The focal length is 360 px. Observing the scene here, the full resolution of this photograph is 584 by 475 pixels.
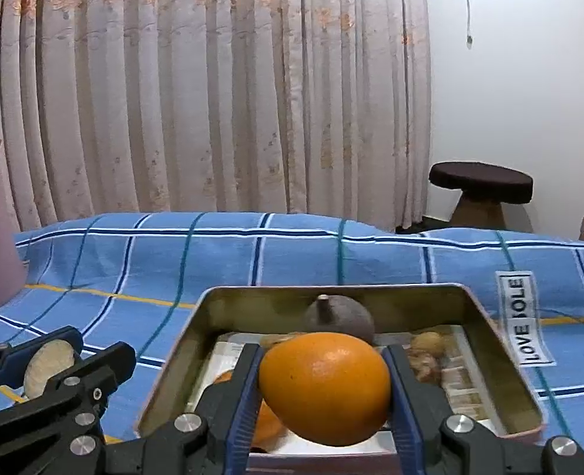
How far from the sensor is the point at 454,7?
1.901 m

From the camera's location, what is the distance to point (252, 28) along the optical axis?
1.198m

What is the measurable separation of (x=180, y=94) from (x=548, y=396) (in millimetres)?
1264

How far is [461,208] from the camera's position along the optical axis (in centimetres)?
187.1

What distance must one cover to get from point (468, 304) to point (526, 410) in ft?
0.346

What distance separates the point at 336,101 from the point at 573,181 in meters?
1.579

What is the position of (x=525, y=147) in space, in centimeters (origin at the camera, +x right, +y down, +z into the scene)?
(148.3, -60.6, 192.1)

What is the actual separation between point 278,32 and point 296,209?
76.5 centimetres

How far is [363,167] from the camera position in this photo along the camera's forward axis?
195.9 centimetres

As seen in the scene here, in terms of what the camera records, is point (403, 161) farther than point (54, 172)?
Yes

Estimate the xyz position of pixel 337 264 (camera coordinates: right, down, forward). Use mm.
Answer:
(39, 23, 308)

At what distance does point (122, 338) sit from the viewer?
0.930ft

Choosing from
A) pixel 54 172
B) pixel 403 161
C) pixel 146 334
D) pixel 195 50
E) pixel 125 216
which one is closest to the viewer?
pixel 146 334

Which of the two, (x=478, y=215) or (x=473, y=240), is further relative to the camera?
(x=478, y=215)

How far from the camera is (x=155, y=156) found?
3.690 feet

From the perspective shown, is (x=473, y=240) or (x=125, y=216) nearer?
(x=473, y=240)

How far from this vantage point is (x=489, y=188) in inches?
65.26

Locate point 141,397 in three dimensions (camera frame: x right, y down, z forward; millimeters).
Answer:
(-107, 109, 219)

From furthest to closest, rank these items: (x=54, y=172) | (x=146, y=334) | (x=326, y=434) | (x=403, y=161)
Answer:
1. (x=403, y=161)
2. (x=54, y=172)
3. (x=146, y=334)
4. (x=326, y=434)

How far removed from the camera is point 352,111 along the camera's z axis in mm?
1742

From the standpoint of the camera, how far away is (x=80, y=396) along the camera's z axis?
10.3 centimetres

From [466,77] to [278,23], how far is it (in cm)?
144.9

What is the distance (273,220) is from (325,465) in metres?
0.256
